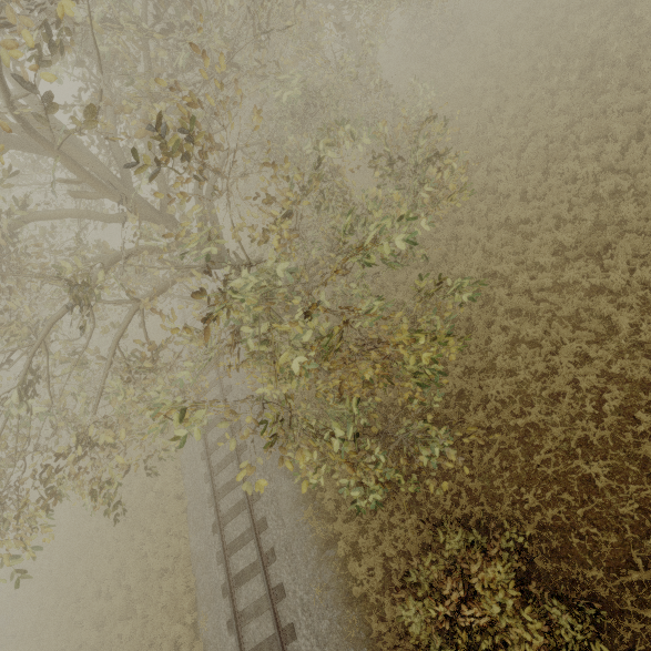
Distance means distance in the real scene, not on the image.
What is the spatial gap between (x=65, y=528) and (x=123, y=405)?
1850cm

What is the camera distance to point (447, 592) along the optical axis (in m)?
6.36

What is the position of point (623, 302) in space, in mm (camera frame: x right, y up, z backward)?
(8252, 641, -9671)

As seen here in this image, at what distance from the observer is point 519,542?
28.4 feet

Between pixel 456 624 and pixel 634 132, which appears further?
pixel 634 132

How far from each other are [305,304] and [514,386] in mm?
8027

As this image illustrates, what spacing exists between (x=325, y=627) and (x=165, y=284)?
10.3 metres

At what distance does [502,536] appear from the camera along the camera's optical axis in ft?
24.3

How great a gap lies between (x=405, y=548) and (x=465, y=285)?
7708 mm

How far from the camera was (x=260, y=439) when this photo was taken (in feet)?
47.1

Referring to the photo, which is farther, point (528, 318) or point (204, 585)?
point (204, 585)

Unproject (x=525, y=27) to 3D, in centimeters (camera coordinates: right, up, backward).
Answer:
(921, 1375, -1627)

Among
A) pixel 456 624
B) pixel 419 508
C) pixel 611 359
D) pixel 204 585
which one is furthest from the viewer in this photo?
pixel 204 585

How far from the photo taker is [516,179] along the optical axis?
42.6ft

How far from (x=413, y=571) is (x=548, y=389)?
230 inches

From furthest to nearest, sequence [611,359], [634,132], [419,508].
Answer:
[634,132], [419,508], [611,359]

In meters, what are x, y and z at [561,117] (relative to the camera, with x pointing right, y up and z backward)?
(8.64, 7.62, -12.86)

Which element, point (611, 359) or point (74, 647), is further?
point (74, 647)

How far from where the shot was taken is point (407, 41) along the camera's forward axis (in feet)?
66.2

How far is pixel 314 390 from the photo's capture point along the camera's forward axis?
1387 centimetres

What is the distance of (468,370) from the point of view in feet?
37.1

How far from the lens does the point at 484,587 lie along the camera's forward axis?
6.35 meters

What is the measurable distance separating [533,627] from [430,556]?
2.02m
